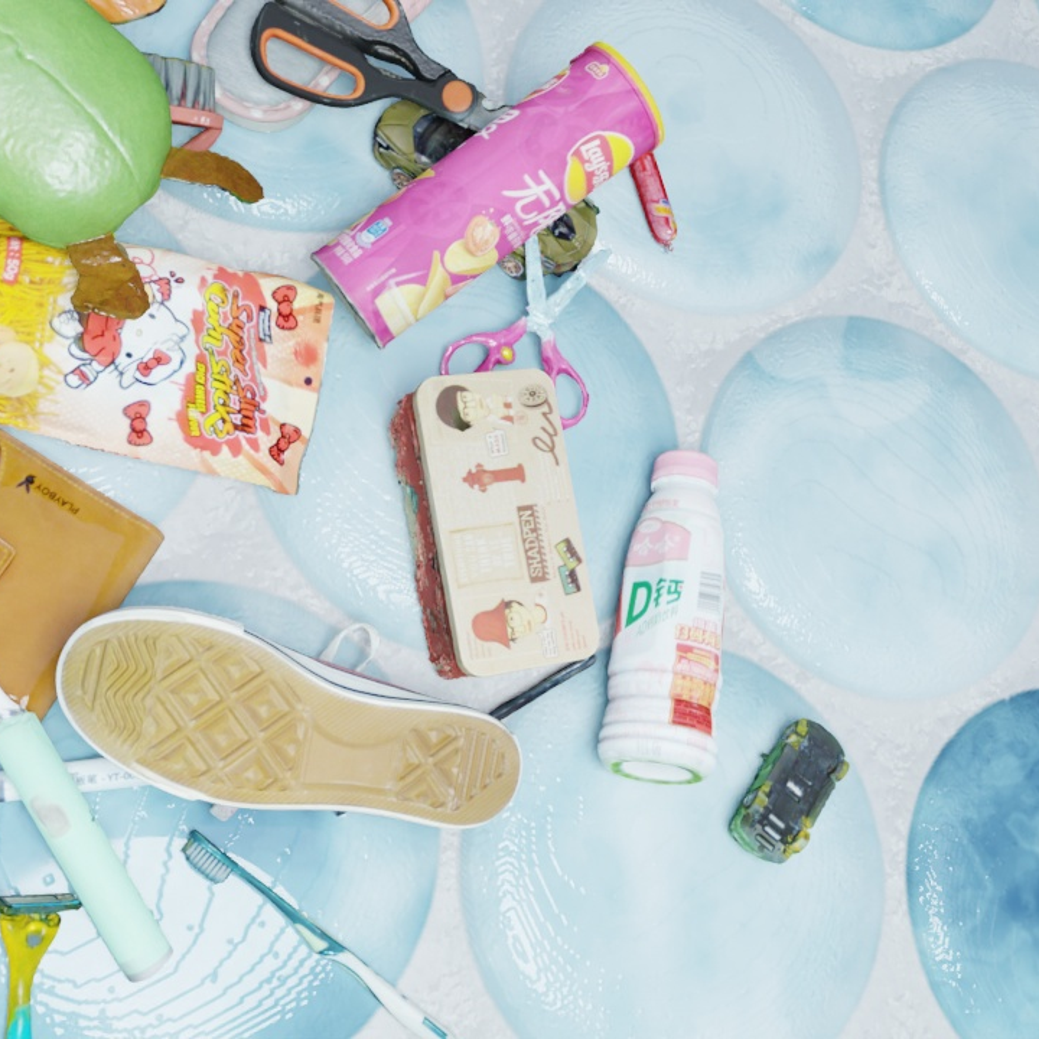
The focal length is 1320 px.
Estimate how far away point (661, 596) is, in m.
0.751
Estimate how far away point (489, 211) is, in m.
0.742
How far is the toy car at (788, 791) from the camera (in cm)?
79.1
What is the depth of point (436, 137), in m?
0.817
